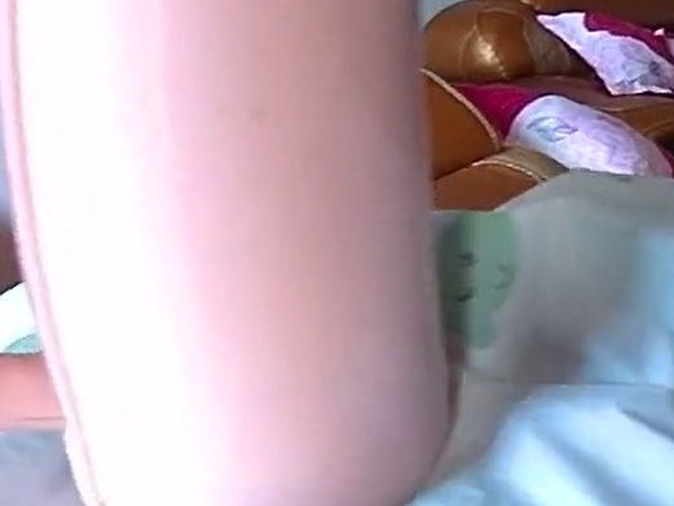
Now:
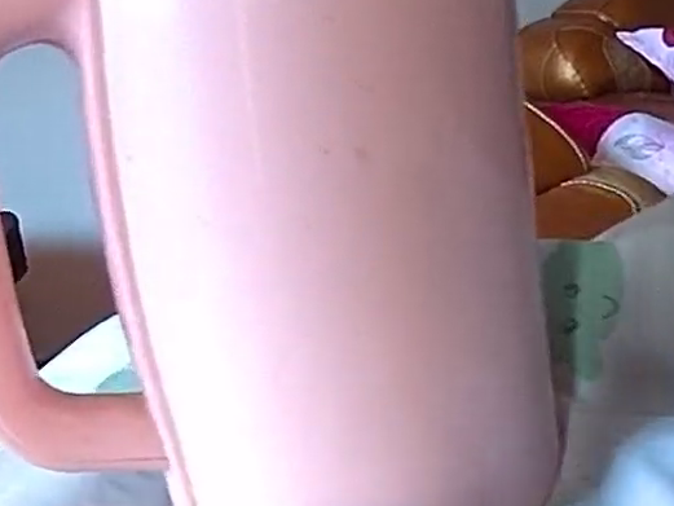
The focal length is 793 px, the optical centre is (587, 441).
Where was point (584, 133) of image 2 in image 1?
[498, 114]
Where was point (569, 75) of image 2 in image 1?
[488, 57]
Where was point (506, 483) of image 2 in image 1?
[395, 447]
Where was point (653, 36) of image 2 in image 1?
[574, 21]
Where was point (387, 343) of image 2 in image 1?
[277, 302]
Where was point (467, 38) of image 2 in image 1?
[367, 3]
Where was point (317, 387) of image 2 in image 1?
[209, 345]
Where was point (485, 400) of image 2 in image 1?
[374, 361]
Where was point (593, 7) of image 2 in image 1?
out of view
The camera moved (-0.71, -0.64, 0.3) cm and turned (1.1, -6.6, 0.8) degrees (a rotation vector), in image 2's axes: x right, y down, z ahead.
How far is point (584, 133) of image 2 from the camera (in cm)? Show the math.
Match in image 1: (498, 114)
Lens distortion: too large to triangulate
Depth by eye ~ 133.0 cm
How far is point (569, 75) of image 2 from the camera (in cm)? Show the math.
Match in image 1: (488, 57)
Lens distortion: too large to triangulate
Depth by eye ~ 225.9 cm
